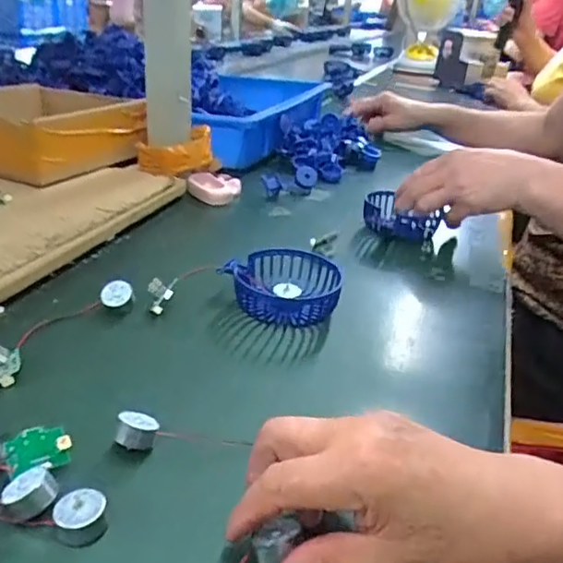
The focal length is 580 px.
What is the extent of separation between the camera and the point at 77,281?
509 mm

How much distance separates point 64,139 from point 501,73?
43.81 inches

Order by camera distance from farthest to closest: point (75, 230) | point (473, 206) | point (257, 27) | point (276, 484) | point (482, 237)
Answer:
point (257, 27)
point (482, 237)
point (473, 206)
point (75, 230)
point (276, 484)

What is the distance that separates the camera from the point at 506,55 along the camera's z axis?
1.455 m

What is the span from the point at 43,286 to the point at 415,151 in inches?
28.90

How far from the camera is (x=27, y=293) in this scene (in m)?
0.470

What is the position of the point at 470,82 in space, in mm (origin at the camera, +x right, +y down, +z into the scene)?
(451, -476, 1388)

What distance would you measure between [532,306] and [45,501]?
659 millimetres

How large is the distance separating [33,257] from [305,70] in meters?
1.732

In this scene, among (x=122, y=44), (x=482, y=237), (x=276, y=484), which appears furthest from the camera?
(x=122, y=44)

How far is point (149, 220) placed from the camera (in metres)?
0.626

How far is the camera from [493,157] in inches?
23.95

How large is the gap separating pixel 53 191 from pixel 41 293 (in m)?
0.163

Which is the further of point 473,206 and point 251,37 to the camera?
point 251,37

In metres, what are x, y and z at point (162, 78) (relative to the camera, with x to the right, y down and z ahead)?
(-0.134, -0.229, 0.656)

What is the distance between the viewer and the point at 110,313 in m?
0.458

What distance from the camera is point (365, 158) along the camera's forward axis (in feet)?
2.849

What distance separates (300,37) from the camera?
1943mm

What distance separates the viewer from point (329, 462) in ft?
0.846

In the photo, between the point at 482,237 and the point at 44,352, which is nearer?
the point at 44,352

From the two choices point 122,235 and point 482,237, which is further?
point 482,237

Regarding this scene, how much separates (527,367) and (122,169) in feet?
1.851

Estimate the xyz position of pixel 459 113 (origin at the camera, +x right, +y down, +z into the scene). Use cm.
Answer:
(28.6, -27.2, 93.5)
